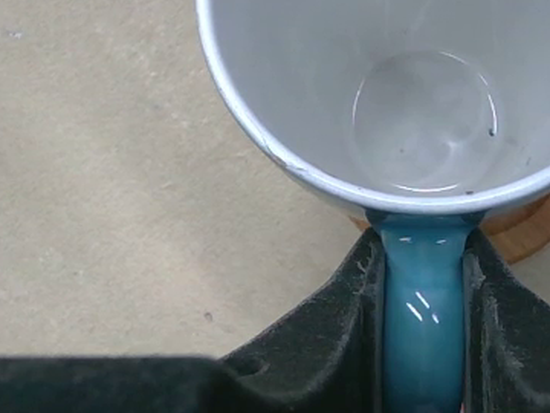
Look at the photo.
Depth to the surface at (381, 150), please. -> About 18.9 cm.
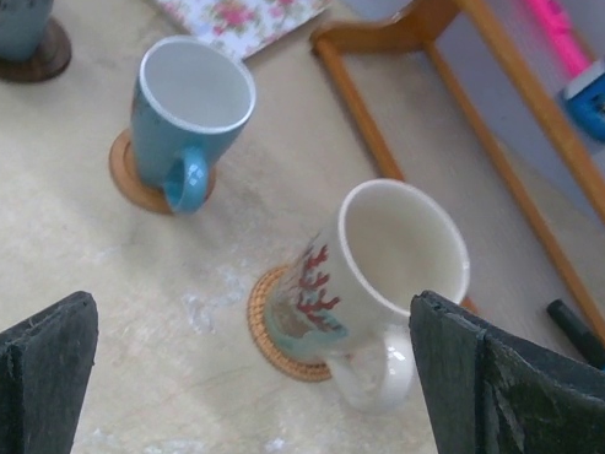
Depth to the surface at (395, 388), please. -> About 30.0 cm.
